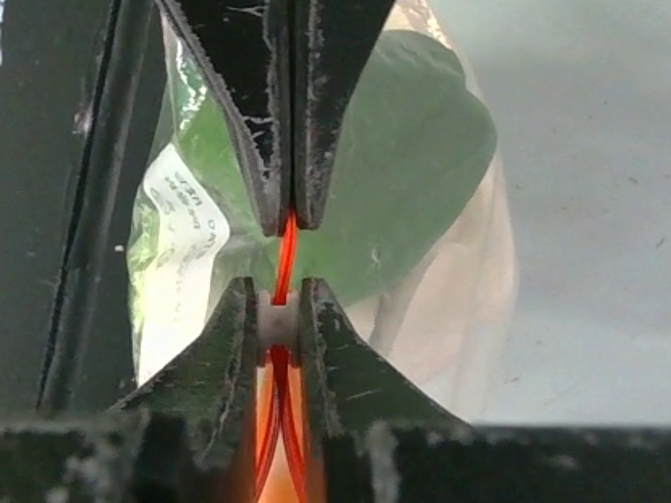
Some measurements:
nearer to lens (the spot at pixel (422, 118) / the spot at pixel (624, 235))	the spot at pixel (422, 118)
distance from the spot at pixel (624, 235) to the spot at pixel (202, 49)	0.34 metres
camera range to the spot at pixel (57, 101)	0.36 metres
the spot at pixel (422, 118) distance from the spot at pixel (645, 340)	0.27 metres
